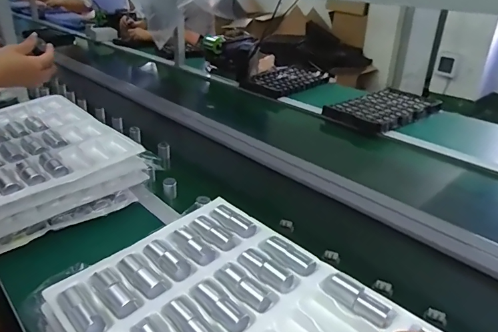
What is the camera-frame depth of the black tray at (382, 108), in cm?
131.2
